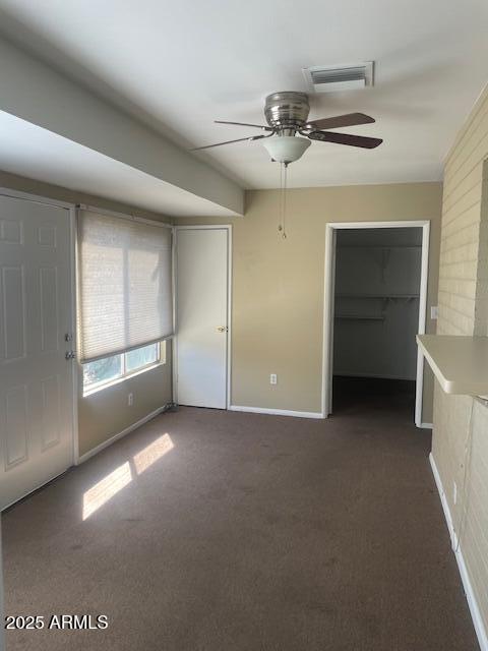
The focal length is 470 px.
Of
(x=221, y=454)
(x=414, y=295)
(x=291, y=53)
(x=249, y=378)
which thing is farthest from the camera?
(x=414, y=295)

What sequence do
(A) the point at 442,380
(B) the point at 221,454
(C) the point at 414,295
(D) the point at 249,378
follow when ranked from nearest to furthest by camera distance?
(A) the point at 442,380 < (B) the point at 221,454 < (D) the point at 249,378 < (C) the point at 414,295

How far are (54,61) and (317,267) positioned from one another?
3359mm

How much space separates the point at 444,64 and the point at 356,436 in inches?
131

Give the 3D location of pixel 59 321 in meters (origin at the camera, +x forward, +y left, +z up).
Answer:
(3.55, 1.39, 0.03)

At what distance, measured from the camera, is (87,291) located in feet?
12.6

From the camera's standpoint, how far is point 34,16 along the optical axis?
1.71 meters

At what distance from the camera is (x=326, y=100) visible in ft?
8.09

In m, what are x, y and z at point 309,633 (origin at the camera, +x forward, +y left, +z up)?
(2.10, -0.29, -1.36)

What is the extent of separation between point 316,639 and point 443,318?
2.44 m

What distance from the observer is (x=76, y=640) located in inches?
81.0

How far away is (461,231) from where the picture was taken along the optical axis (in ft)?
9.75

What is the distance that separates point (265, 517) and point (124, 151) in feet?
7.91

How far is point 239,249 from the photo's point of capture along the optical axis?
5.19 metres

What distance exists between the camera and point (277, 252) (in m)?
5.08

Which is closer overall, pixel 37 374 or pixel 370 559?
pixel 370 559

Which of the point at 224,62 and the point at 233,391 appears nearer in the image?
the point at 224,62

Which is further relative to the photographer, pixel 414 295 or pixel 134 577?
pixel 414 295

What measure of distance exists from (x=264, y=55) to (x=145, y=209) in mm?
2890

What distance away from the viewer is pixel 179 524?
2.96m

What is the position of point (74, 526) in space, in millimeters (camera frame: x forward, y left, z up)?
(2924, 1046, -1241)

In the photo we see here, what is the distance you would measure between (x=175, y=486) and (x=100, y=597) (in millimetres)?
1197

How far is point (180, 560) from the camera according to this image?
2.60 metres
